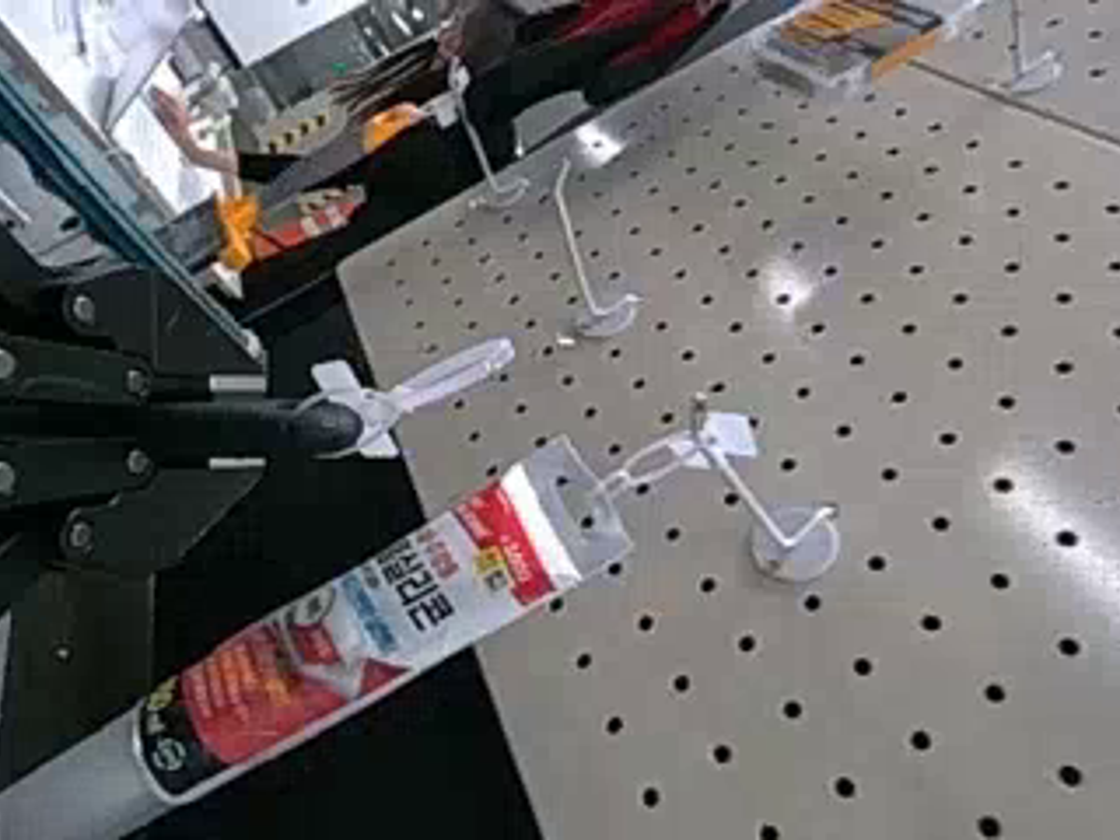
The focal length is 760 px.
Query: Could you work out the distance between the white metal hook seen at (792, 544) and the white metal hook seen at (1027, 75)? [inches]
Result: approximately 13.2 in
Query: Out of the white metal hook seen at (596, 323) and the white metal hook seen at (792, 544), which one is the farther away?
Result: the white metal hook seen at (596, 323)
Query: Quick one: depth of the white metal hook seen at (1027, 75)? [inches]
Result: approximately 17.2 in
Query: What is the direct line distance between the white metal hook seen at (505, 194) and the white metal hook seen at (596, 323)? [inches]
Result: approximately 6.9 in
